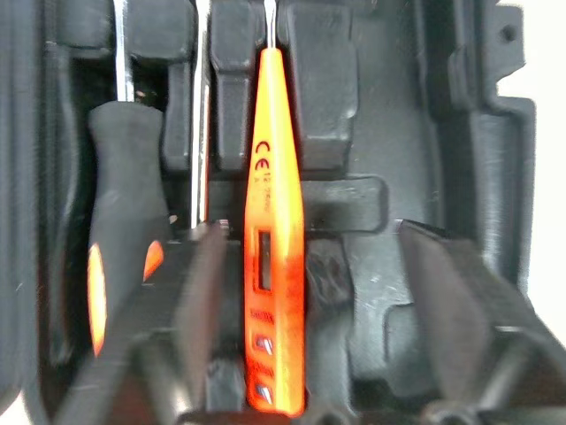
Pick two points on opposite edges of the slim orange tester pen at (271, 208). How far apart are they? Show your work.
Physical size ≈ 1.7 cm
Edge pixels: (245, 208), (303, 208)
Size in the image = 303 - 245 = 58 px
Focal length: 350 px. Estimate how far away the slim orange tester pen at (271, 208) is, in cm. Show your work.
Distance from the camera = focal length * physical size / size in the image = 350 * 1.7 / 58 = 10.3 cm
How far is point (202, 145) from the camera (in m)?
0.101
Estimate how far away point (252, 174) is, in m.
0.102
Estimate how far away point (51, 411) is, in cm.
9.1
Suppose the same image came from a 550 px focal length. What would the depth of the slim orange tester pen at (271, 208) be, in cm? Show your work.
Distance from the camera = focal length * physical size / size in the image = 550 * 1.7 / 58 = 16.1 cm
